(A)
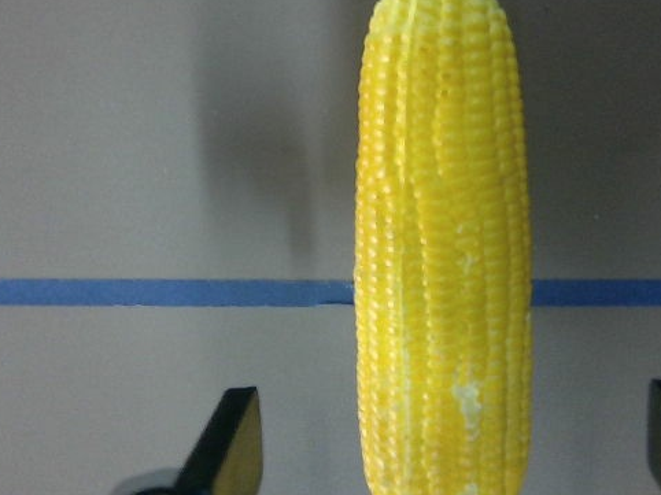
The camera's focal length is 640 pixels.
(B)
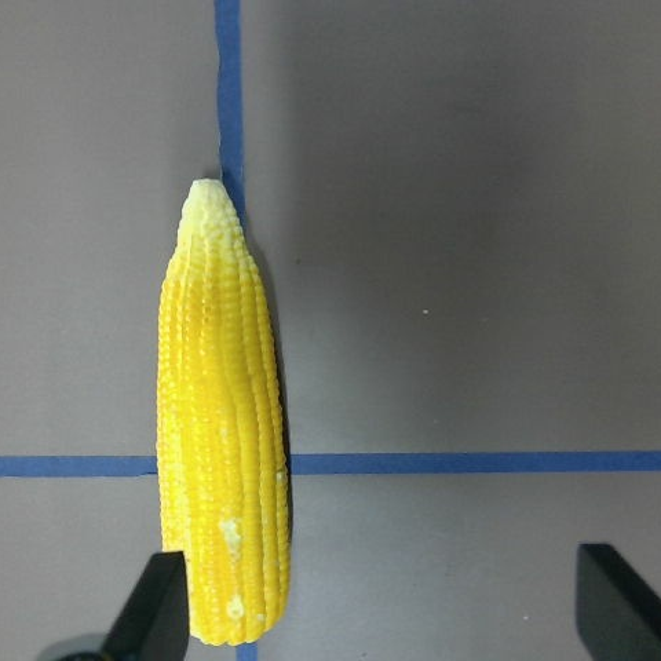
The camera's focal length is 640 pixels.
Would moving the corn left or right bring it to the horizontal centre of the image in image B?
Right
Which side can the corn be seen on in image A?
Right
